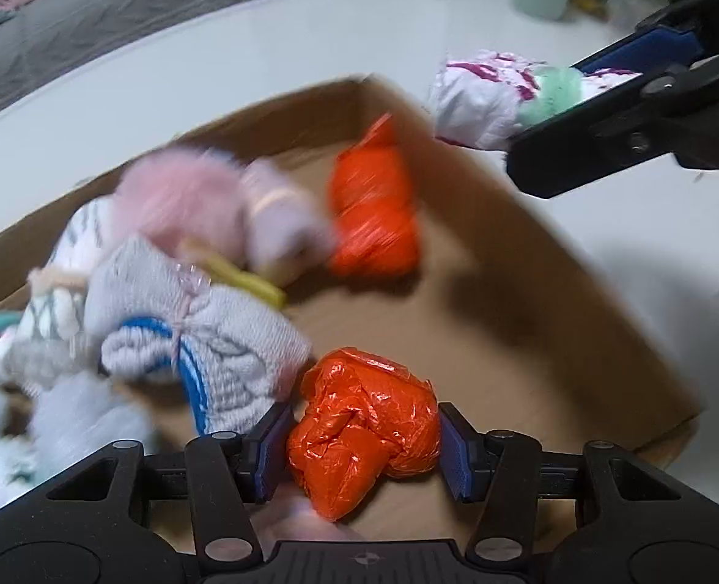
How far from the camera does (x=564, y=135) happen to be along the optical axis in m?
0.102

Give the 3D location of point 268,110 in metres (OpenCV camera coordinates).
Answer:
(-0.050, -0.099, 0.229)

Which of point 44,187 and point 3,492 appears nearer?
point 3,492

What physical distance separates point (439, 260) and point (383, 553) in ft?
0.566

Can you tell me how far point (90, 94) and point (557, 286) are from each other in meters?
0.413

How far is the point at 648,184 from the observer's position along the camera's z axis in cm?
26.1

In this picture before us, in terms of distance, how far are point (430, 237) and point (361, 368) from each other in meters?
0.100

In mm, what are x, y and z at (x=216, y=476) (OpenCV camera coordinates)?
(-29, 37, 83)

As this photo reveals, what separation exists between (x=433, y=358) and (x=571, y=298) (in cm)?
6.4

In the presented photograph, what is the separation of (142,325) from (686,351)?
0.835ft

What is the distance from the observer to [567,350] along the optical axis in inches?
7.03

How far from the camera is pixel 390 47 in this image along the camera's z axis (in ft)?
1.160

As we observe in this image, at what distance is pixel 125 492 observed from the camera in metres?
0.071

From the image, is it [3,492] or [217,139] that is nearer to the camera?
[3,492]

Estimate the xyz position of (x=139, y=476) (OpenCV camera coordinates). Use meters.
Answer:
(-0.046, 0.038, 0.081)

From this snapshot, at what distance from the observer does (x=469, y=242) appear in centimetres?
21.4

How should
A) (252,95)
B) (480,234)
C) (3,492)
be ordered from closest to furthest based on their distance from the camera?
(3,492) → (480,234) → (252,95)

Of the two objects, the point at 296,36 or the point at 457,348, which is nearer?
the point at 457,348

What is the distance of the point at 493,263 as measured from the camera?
20.5 centimetres

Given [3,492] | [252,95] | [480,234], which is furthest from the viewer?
[252,95]

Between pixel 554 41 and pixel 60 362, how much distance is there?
0.482 metres

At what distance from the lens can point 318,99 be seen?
23.6 centimetres

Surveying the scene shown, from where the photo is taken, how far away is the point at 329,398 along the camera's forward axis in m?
0.142
